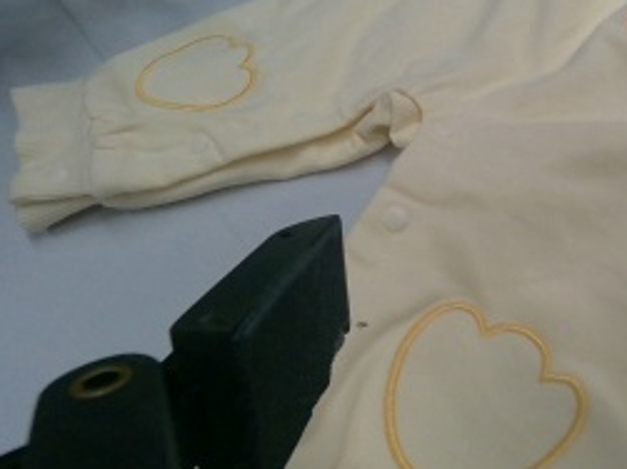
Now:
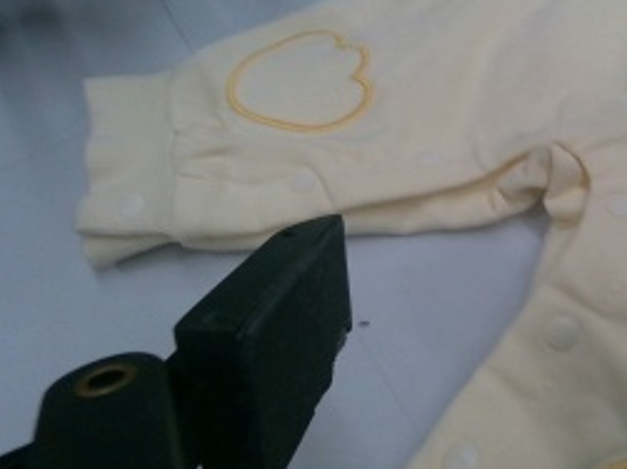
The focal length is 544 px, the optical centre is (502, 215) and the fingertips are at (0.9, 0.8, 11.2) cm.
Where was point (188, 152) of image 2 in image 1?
[102, 131]
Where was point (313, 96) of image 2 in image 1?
[208, 83]
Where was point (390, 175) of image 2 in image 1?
[270, 132]
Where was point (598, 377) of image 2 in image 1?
[424, 248]
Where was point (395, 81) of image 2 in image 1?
[276, 64]
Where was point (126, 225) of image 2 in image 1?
[53, 191]
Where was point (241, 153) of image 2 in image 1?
[147, 128]
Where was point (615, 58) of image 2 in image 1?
[456, 29]
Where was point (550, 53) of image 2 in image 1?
[404, 31]
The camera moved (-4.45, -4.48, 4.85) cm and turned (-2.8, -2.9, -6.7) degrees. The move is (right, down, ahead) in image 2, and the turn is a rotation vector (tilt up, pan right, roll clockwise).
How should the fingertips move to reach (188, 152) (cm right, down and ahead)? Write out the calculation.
In image 1: (102, 131)
Lens distortion: small
Corrected for the turn = (102, 131) rotated by (2.8, 2.9, 6.7) degrees = (153, 63)
Disparity in y = 63 - 152 = -89 px
Pixels from centre = 63 - 215 = -152 px
Depth = (focal length * move down - pixels from centre * move ahead) / disparity = (544 * (-4.48) - (-152) * 4.85) / (-89) = (-2437.12 - (-737.2)) / (-89) = -1699.92 / (-89) = 19.1 cm
Right of the camera = (x - centre x) * depth / focal length = (188 - 502) * 19.1 / 544 = -11.0 cm
Down from the camera = (y - centre y) * depth / focal length = (152 - 215) * 19.1 / 544 = -2.2 cm
From the fingertips = (right, down, depth) - fingertips = (-11.0, -2.2, 19.1) - (0.9, 0.8, 11.2) = (-11.9, -3.0, 7.9) cm
Would closing now pinch that exact spot? no
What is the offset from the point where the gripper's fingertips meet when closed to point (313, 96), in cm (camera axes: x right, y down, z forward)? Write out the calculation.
In image 1: (208, 83)
Lens distortion: small
Corrected for the turn = (208, 83) rotated by (2.8, 2.9, 6.7) degrees = (257, 27)
Disparity in y = 27 - 96 = -69 px
Pixels from centre = 27 - 215 = -188 px
Depth = (focal length * move down - pixels from centre * move ahead) / disparity = (544 * (-4.48) - (-188) * 4.85) / (-69) = (-2437.12 - (-911.8)) / (-69) = -1525.32 / (-69) = 22.1 cm
Right of the camera = (x - centre x) * depth / focal length = (313 - 502) * 22.1 / 544 = -7.7 cm
Down from the camera = (y - centre y) * depth / focal length = (96 - 215) * 22.1 / 544 = -4.8 cm
From the fingertips = (right, down, depth) - fingertips = (-7.7, -4.8, 22.1) - (0.9, 0.8, 11.2) = (-8.6, -5.6, 10.9) cm
Would closing now pinch that exact spot? no
